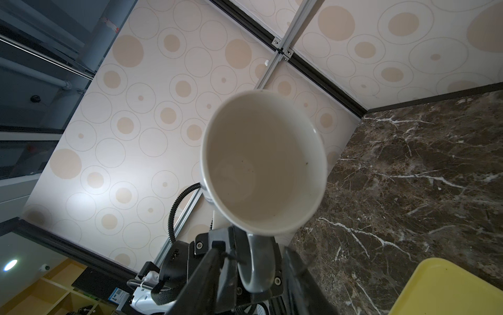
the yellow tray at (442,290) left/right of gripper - Right
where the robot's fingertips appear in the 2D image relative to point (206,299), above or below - Above
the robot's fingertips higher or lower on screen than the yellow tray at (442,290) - Higher
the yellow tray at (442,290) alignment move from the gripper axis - Right: 31 cm; down: 22 cm
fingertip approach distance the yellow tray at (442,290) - 10 cm
